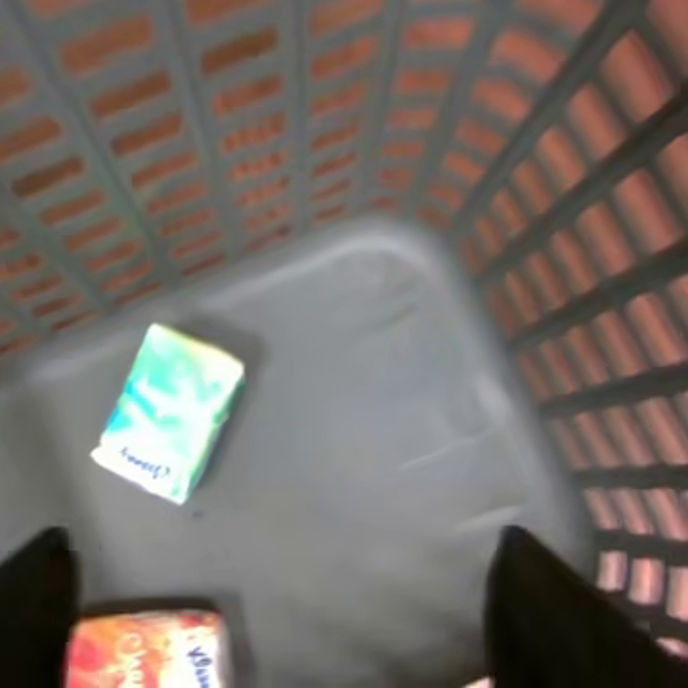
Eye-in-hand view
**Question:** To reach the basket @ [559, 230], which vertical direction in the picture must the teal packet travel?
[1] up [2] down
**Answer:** 1

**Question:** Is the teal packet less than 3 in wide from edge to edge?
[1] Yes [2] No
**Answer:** 1

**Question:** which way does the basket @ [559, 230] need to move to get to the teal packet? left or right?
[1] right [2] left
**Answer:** 2

